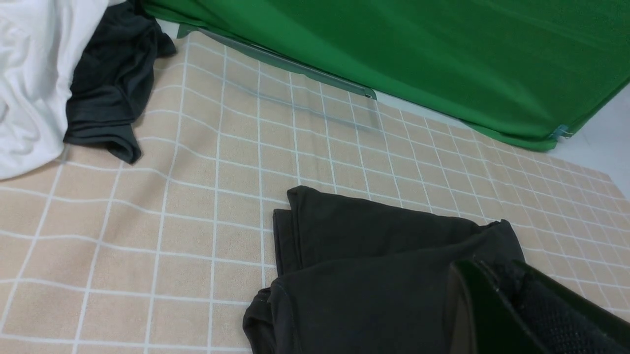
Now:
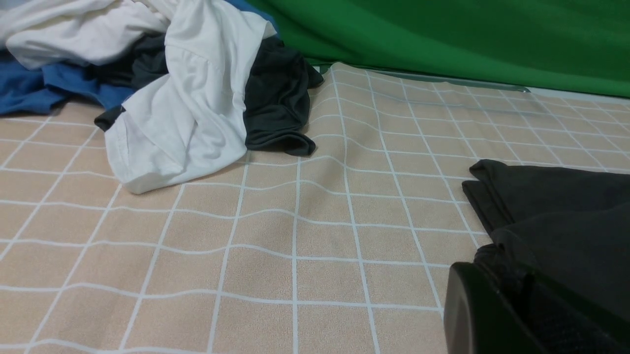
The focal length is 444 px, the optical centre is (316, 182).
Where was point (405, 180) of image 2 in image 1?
[224, 199]
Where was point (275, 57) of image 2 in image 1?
[118, 32]
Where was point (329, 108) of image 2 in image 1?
[171, 96]
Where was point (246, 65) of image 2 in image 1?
[79, 44]
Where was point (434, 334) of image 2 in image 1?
out of view
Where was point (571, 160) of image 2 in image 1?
[376, 190]
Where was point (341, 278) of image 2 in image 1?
[129, 314]
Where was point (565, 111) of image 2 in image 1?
[395, 128]
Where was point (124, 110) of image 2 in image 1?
out of view
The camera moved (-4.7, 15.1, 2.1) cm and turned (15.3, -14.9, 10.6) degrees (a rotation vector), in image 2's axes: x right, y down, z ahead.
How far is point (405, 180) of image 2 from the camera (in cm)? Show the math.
Same point in image 1: (224, 199)
Lens distortion: small
With the camera's turn undone = (224, 199) rotated by (-15.3, 14.9, -10.6) degrees = (355, 327)
Disparity in y = 327 - 180 = 147 px
Pixels from centre = 327 - 182 = 145 px
Depth = (focal length * move down - pixels from centre * move ahead) / disparity = (444 * 15.1 - 145 * 2.1) / 147 = (6704.4 - 304.5) / 147 = 6399.9 / 147 = 43.5 cm
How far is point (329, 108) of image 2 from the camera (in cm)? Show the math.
Same point in image 1: (171, 96)
Lens distortion: small
With the camera's turn undone = (171, 96) rotated by (-15.3, 14.9, -10.6) degrees = (290, 233)
Disparity in y = 233 - 108 = 125 px
Pixels from centre = 233 - 182 = 51 px
Depth = (focal length * move down - pixels from centre * move ahead) / disparity = (444 * 15.1 - 51 * 2.1) / 125 = (6704.4 - 107.1) / 125 = 6597.3 / 125 = 52.8 cm
